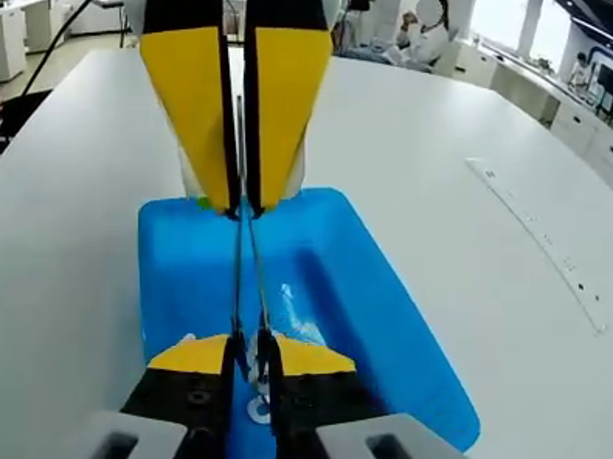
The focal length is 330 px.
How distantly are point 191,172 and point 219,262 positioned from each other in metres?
0.13

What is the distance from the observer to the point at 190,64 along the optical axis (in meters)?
0.07

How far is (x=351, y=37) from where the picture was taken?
6.675 ft

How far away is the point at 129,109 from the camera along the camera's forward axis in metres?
0.34

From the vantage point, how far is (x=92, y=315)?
15.7 centimetres

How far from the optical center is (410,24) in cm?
188.4

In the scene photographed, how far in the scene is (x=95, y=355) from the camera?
0.14 meters

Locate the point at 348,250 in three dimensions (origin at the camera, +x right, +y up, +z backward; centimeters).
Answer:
(2.5, -1.3, -19.4)

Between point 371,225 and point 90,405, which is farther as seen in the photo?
point 371,225

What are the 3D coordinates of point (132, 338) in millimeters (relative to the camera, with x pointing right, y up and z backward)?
(-92, -63, -156)

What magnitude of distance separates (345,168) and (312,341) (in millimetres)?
197

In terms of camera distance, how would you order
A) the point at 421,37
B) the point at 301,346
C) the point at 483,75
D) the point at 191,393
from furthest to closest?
1. the point at 483,75
2. the point at 421,37
3. the point at 301,346
4. the point at 191,393

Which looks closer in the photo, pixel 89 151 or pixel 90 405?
pixel 90 405

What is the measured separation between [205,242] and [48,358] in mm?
118

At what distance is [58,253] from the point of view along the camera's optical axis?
17.7 centimetres

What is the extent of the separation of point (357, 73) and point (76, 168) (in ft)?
1.85

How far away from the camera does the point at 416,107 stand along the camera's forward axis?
531 mm

